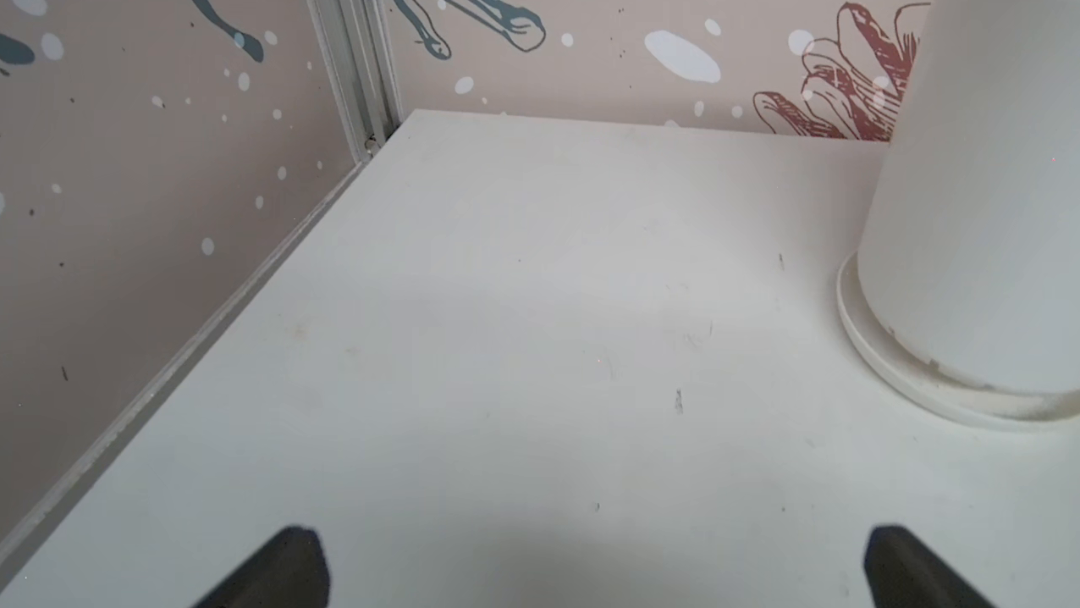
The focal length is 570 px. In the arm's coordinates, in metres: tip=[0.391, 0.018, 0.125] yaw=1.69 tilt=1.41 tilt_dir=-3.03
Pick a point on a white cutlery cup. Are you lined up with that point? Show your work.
White cutlery cup: at (1028, 224)
Where the gripper would land if lowered vertically: below the image
Gap right in the image ~ 0.145 m
Gap up in the image ~ 0.109 m
Image right, in the arm's axes = (cos(yaw), sin(yaw)) = (cos(1.69), sin(1.69)) = (-0.119, 0.993)
Image up, in the arm's axes = (-sin(yaw), cos(yaw)) = (-0.993, -0.119)
Move = gap right * image right + gap up * image up = 0.145 * (-0.119, 0.993) + 0.109 * (-0.993, -0.119) = (-0.125, 0.131) m
Target = tip + move = (0.391, 0.018) + (-0.125, 0.131) = (0.266, 0.149) m
Distance to move = sqrt((-0.125)**2 + 0.131**2) = 0.181 m
Lined up (within 0.02 m)? 0.181 >= 0.02, so no
